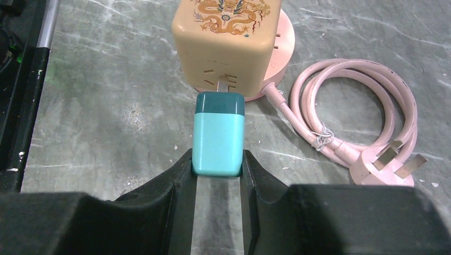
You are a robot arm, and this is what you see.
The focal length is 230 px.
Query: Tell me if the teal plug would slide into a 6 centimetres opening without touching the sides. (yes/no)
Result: Yes.
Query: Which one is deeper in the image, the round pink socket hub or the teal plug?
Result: I think the round pink socket hub.
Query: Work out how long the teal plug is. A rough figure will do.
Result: around 4 centimetres
